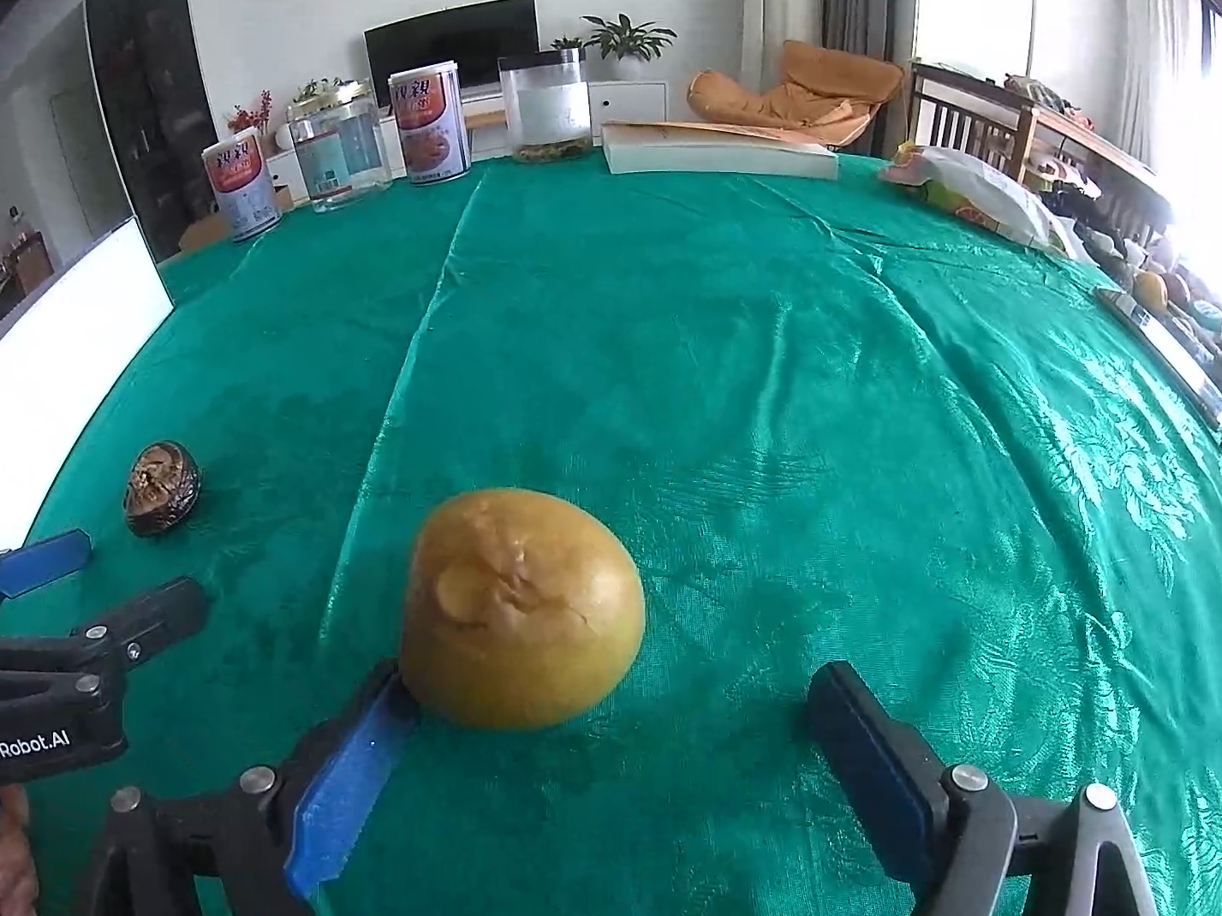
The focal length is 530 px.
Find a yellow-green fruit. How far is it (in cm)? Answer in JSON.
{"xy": [522, 620], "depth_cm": 8.3}
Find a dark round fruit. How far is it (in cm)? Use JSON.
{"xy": [165, 480], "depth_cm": 14.3}
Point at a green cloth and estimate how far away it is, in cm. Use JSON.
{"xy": [855, 426], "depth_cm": 16.5}
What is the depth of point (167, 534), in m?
0.153
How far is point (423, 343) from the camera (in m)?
0.210
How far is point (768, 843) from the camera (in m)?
0.092
